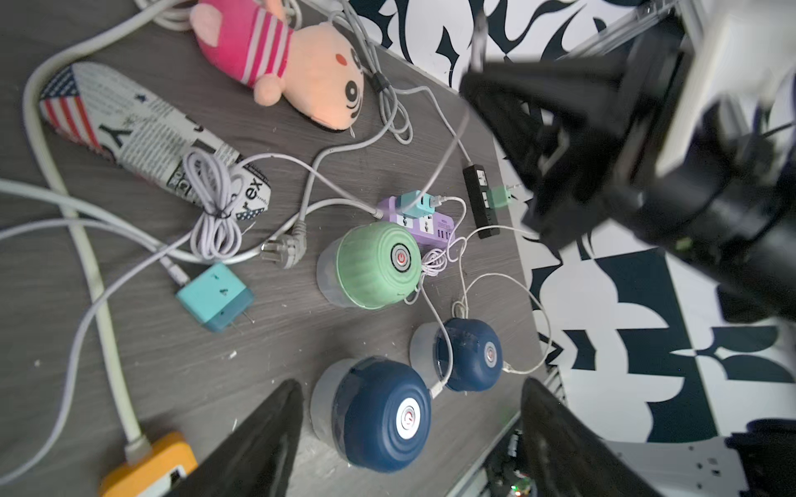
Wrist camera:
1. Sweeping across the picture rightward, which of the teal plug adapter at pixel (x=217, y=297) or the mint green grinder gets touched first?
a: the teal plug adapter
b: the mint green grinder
a
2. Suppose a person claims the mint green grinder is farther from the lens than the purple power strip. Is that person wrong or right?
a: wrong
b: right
a
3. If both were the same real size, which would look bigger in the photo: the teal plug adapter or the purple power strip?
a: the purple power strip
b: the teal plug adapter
b
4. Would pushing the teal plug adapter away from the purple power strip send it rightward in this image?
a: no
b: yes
a
